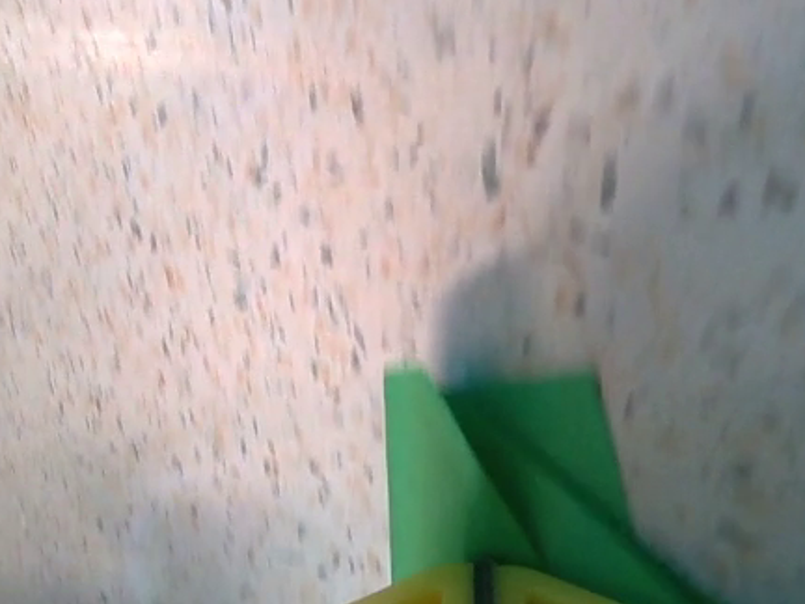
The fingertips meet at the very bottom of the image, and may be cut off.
By how much, and which way, is the green paper at pixel (509, 465) off to the side of the gripper? Use centimeters.
Right by 0.3 cm.

in the cam frame, jaws up or down toward the green paper at pixel (509, 465)
Up.

